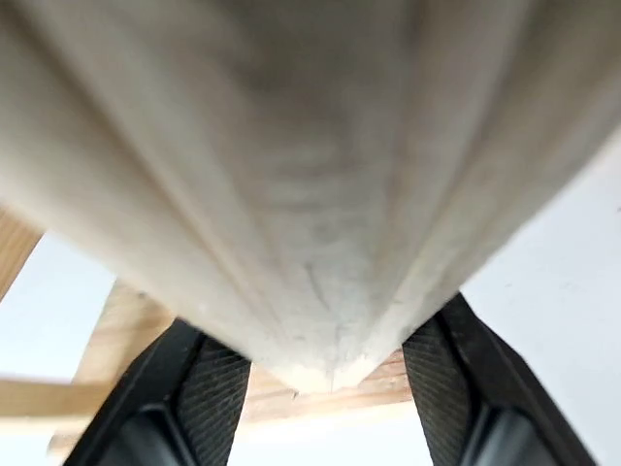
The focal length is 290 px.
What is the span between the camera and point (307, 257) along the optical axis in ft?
0.170

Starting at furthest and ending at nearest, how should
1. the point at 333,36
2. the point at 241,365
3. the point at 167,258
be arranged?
the point at 241,365
the point at 167,258
the point at 333,36

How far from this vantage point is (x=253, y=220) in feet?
0.151

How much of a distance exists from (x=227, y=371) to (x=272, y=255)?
0.037 m

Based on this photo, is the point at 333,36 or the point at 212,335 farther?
the point at 212,335

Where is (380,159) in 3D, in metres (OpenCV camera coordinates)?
(0.008, -0.013, 0.040)

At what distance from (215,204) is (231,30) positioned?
22mm

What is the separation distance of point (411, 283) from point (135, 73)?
0.181 feet

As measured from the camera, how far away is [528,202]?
5.3cm

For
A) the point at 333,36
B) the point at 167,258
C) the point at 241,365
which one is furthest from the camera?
the point at 241,365

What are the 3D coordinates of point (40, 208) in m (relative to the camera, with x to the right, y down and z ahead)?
(-0.042, -0.007, 0.044)

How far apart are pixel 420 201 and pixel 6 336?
16.11 inches

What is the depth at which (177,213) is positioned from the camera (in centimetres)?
4.5

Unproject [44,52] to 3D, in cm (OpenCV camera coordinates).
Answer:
(-3.0, -2.2, 3.1)

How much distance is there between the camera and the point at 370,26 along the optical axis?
3.0 cm

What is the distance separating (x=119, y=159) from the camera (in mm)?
39

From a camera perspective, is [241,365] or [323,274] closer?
[323,274]

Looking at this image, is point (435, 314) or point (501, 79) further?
point (435, 314)

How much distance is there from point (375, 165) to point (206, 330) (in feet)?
0.176

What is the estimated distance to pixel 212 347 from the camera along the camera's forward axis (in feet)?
0.215

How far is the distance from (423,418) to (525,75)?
0.243 feet

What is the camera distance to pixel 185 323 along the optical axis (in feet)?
0.218

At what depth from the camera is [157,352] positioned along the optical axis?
0.060 metres
